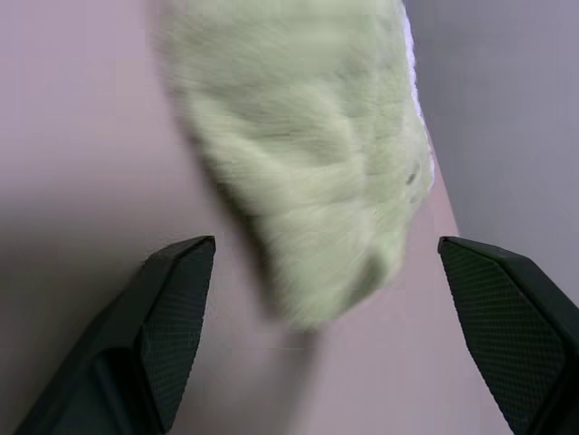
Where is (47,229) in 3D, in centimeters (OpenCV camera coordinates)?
(-5.1, 0.2, 7.4)

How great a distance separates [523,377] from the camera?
0.068m

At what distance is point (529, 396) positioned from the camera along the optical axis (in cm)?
6.6

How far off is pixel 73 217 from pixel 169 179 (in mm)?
24

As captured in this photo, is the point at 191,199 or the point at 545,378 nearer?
the point at 545,378

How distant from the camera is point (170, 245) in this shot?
3.24 inches

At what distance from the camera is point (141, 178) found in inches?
3.48

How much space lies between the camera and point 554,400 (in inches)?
2.39

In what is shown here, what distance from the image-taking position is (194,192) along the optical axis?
98 millimetres

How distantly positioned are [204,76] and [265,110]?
1.8 cm

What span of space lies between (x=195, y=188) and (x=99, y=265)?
0.102 feet

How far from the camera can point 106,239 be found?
0.082m

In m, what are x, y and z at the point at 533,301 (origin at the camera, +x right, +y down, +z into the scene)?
(0.045, 0.015, 0.066)

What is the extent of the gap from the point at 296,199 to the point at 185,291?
37 mm

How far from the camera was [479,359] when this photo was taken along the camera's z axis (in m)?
0.083

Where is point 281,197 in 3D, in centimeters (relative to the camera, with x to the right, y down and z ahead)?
(-0.2, -0.6, 9.4)

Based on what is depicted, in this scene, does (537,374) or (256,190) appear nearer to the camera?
(537,374)

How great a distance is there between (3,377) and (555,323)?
10.0 cm

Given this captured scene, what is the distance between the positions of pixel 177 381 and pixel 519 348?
6.9 cm

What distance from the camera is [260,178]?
0.091 meters
